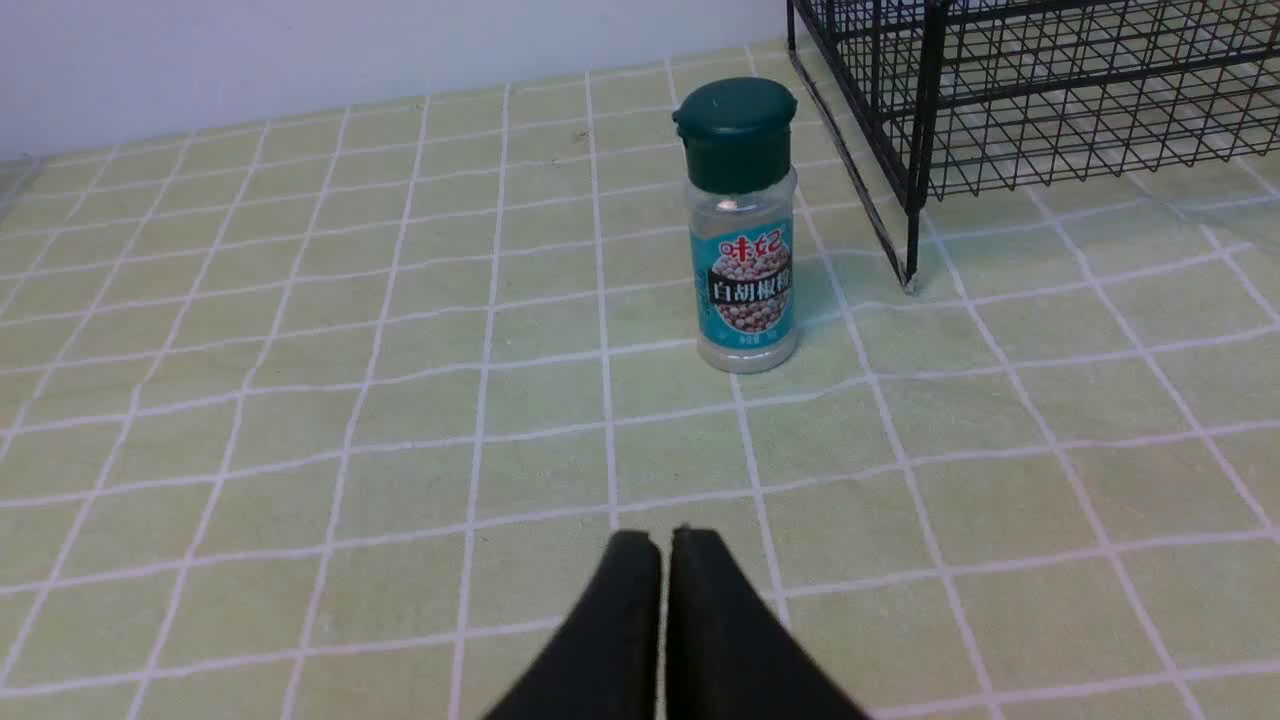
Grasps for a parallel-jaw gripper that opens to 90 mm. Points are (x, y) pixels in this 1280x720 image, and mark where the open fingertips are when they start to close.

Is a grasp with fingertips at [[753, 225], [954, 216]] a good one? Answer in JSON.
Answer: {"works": false, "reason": "finger_hits_object"}

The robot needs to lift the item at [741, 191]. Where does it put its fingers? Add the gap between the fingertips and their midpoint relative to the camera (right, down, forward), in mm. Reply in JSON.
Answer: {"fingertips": [[647, 193], [829, 179]], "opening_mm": 61, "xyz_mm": [31, -62, 303]}

